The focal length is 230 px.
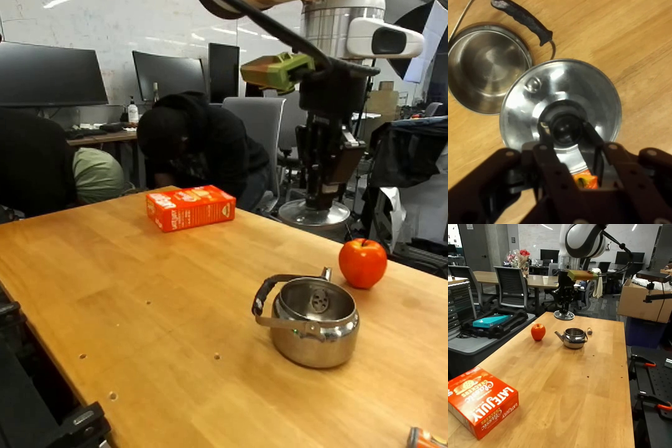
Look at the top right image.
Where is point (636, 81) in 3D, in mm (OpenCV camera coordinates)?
(116, -47, 373)

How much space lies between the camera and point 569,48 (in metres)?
0.334

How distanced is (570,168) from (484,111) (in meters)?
0.143

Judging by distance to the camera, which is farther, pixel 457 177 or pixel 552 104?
pixel 457 177

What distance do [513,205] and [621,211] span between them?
385 mm

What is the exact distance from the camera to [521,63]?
11.97 inches

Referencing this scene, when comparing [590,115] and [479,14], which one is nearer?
[590,115]

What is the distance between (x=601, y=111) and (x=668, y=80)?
0.798 ft

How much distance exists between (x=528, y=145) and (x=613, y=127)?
0.079m

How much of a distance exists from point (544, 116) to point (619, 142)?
26.7cm

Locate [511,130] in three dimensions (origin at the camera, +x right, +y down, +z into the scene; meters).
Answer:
(-0.039, 0.014, 0.178)

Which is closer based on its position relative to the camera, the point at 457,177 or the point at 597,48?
the point at 597,48

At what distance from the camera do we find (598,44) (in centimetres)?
34.1

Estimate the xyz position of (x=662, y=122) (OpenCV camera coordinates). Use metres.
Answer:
(0.169, 0.019, 0.411)

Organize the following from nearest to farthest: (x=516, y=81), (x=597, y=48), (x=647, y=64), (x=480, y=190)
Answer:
(x=480, y=190)
(x=516, y=81)
(x=597, y=48)
(x=647, y=64)

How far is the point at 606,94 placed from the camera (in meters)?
0.183

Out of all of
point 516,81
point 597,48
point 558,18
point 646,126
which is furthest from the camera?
point 646,126

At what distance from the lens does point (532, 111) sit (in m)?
0.175

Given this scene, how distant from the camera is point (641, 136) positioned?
41.4cm

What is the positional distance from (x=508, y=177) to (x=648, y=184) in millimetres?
62

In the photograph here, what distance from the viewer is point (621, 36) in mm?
342

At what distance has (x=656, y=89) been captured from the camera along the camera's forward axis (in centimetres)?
38.5

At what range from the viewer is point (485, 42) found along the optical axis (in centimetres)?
28.8
